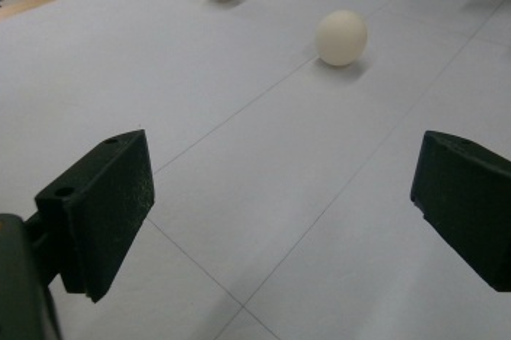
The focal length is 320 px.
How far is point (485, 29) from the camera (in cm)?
29.0
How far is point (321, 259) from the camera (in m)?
0.148
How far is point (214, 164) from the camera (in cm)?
18.7
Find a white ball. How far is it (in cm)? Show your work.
Location: (343, 38)
Edge pixels: (315, 38), (366, 38)
Apparent span = 366 − 315 = 51 px
Real span ≈ 3.7 cm
Distance = focal length × real span ÷ apparent span = 320 × 3.7 ÷ 51 = 23.2 cm
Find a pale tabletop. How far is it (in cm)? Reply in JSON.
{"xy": [195, 93], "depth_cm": 23.4}
